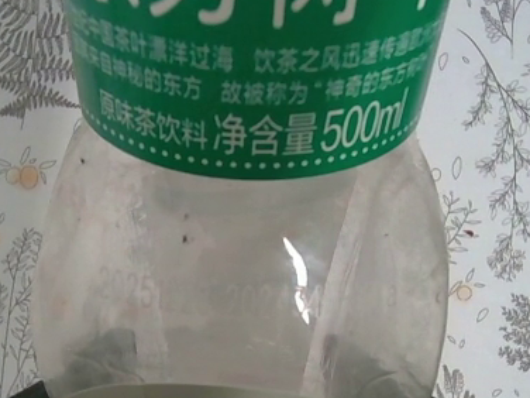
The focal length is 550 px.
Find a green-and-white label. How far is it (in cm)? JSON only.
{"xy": [237, 54], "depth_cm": 4.7}
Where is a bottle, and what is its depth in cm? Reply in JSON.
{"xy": [244, 268], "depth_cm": 5.9}
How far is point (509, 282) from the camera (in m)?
0.280
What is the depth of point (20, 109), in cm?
31.5
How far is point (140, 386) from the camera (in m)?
0.065
